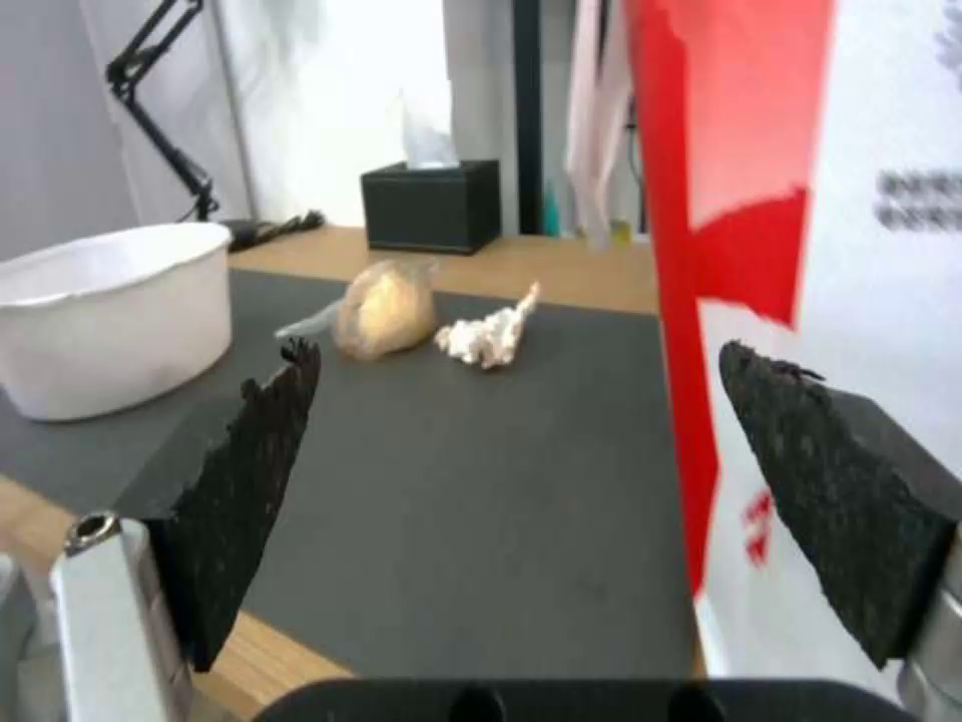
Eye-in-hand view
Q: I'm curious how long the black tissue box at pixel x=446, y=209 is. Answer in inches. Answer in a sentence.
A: At full length, the black tissue box at pixel x=446, y=209 measures close to 9.0 inches.
